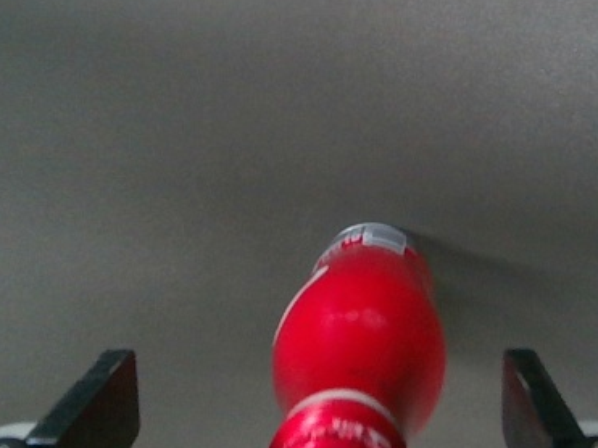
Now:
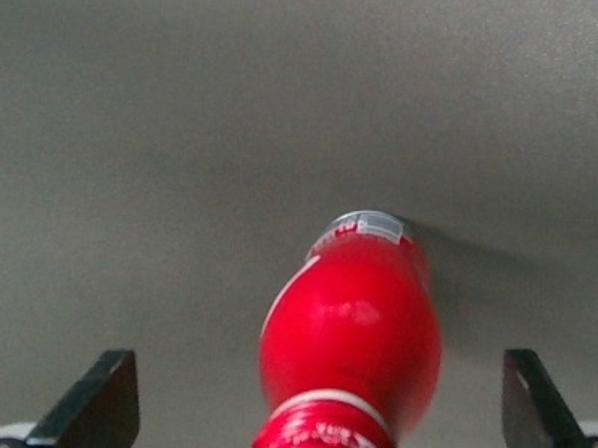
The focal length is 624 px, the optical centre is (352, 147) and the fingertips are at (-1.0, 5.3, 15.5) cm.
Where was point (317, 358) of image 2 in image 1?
[329, 361]
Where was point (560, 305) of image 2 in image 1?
[561, 313]
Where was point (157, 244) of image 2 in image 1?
[167, 257]
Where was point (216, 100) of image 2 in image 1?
[225, 118]
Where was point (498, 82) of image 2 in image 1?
[497, 98]
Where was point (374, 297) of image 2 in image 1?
[381, 304]
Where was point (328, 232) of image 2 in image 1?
[334, 244]
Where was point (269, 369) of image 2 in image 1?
[283, 372]
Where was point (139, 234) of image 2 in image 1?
[149, 248]
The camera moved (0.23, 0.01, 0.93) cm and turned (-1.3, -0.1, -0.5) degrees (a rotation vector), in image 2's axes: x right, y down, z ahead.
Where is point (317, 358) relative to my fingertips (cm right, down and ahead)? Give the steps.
In image 1: (329, 361)
Lens distortion: small
Without the rotation = (329, 361) rotated by (1.3, 0.1, 0.5) degrees = (328, 345)
Disparity in y = 345 - 358 = -13 px
Pixels from centre = 345 - 147 = 198 px
Depth = (focal length * move down - pixels from centre * move ahead) / disparity = (624 * 0.01 - 198 * 0.93) / (-13) = (6.24 - 184.14) / (-13) = -177.9 / (-13) = 13.7 cm
Right of the camera = (x - centre x) * depth / focal length = (317 - 352) * 13.7 / 624 = -0.8 cm
Down from the camera = (y - centre y) * depth / focal length = (358 - 147) * 13.7 / 624 = 4.6 cm
Offset = (right, down, depth) - fingertips = (-0.8, 4.6, 13.7) - (-1.0, 5.3, 15.5) = (0.2, -0.7, -1.8) cm
Between the fingers? yes
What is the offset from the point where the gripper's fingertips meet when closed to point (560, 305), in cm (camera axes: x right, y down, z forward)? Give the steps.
In image 1: (561, 313)
Lens distortion: small
Without the rotation = (561, 313) rotated by (1.3, 0.1, 0.5) degrees = (560, 300)
Disparity in y = 300 - 305 = -5 px, too small to triangulate
Depth: about 27.8 cm
Right of the camera = (x - centre x) * depth / focal length = (560 - 352) * 27.8 / 624 = 9.3 cm
Down from the camera = (y - centre y) * depth / focal length = (305 - 147) * 27.8 / 624 = 7.0 cm
Offset = (right, down, depth) - fingertips = (9.3, 7.0, 27.8) - (-1.0, 5.3, 15.5) = (10.3, 1.7, 12.3) cm
Between the fingers? no
